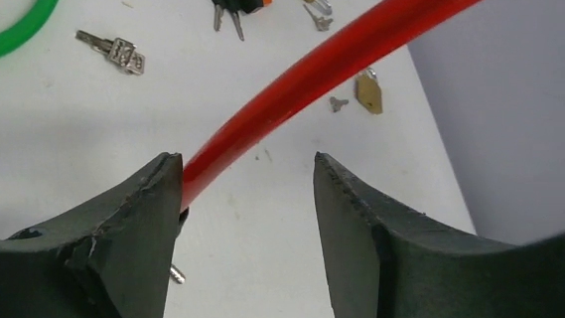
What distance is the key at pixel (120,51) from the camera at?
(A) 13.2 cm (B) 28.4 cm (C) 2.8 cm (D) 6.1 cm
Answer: (B) 28.4 cm
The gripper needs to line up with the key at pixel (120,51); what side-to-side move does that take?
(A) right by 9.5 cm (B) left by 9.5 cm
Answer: (B) left by 9.5 cm
